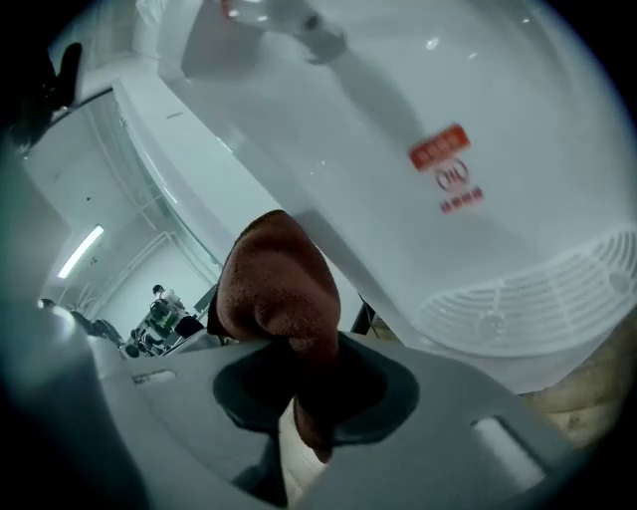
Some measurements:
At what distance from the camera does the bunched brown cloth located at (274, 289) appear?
The bunched brown cloth located at (274, 289) sits about 8.1 centimeters away.
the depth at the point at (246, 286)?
I'd say 8.3 centimeters.
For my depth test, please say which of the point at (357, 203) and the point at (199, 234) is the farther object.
The farther one is the point at (199, 234).
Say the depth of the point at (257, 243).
9.4 centimeters, roughly.
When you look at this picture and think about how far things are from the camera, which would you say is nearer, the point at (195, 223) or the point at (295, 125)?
The point at (295, 125) is in front.
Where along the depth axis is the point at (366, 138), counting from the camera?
I'd estimate 8.1 centimeters.
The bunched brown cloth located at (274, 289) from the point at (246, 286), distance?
It's about 1.8 centimeters.
